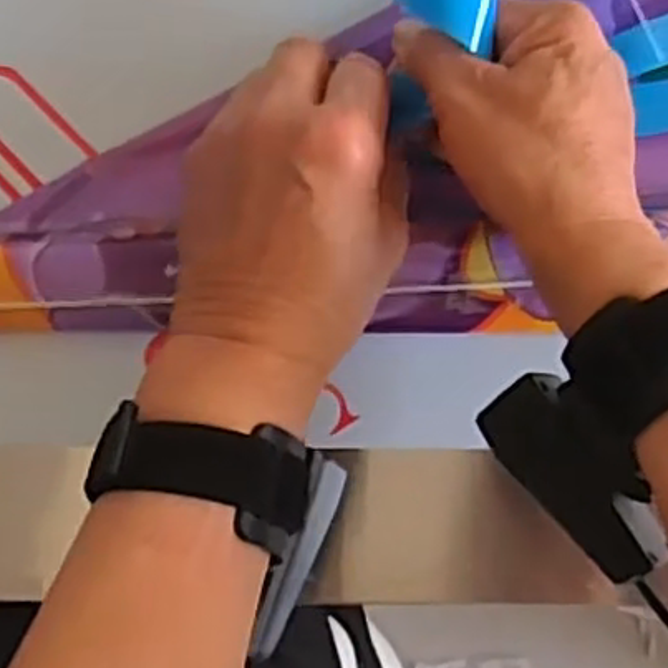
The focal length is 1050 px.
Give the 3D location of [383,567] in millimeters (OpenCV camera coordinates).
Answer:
(24, 107, 492)

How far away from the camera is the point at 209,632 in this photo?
0.964ft

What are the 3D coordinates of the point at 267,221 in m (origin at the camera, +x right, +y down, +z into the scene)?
(-0.020, -0.036, 0.331)

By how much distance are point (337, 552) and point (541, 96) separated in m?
0.252

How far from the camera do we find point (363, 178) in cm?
32.9

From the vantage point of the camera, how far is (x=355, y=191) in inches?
12.97

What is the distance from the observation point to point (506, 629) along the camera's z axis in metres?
0.822

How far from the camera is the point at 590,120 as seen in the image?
12.50 inches

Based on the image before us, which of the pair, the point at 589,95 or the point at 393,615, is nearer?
the point at 589,95

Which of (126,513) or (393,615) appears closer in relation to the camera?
(126,513)

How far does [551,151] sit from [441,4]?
6.8 cm

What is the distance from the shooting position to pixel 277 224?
329 millimetres

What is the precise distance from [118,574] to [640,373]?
0.495 feet

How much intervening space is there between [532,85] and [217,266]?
11.5 centimetres

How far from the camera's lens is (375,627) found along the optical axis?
0.810m

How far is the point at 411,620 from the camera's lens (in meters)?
0.825

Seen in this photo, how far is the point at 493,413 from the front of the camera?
34.1 cm

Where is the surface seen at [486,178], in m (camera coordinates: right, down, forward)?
(0.047, -0.048, 0.317)

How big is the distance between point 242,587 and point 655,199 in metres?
0.209

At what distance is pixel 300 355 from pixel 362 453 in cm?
15.6
